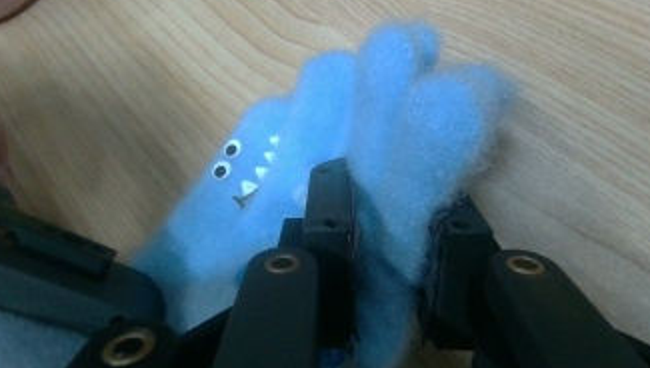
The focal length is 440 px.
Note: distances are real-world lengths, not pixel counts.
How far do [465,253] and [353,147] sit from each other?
33 mm

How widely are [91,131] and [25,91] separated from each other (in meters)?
0.050

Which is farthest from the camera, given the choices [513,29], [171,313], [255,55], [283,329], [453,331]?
[255,55]

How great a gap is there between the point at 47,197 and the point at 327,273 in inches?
5.28

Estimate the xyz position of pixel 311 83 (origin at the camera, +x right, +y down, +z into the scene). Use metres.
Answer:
(-0.003, -0.025, 0.107)

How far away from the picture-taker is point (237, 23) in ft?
0.548

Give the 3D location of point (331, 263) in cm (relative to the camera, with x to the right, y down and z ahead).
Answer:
(0.1, 1.3, 7.4)

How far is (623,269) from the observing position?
0.320ft

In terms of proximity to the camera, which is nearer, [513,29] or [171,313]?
[171,313]

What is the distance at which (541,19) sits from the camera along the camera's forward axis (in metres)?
0.129

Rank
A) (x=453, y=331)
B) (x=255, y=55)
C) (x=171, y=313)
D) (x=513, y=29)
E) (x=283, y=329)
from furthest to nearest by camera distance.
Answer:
1. (x=255, y=55)
2. (x=513, y=29)
3. (x=171, y=313)
4. (x=453, y=331)
5. (x=283, y=329)

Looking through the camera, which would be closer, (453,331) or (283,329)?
(283,329)

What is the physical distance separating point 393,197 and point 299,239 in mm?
19

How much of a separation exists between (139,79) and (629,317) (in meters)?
0.174

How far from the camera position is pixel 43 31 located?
8.02 inches

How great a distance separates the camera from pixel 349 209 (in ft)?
0.258

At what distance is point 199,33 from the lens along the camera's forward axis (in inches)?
6.75

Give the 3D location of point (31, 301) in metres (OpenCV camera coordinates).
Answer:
(-0.059, 0.023, 0.088)

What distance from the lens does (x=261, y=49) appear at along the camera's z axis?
0.158m

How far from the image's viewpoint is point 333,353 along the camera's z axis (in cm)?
7.9

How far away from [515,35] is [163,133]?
0.122 metres

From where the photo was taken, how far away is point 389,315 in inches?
3.23

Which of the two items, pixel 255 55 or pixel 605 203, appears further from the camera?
pixel 255 55
